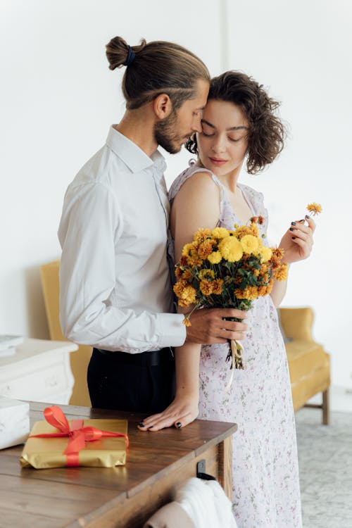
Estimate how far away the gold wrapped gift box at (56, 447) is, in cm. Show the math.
Edge pixels: (23, 447), (127, 445)
Physical span ≈ 20.0 cm
Span in pixels = sqrt((127 - 23)^2 + (447 - 445)^2) = 104 px
Focal length ≈ 1050 px
Distance from the camera = focal length * physical span / span in pixels = 1050 * 20.0 / 104 = 201.9 cm
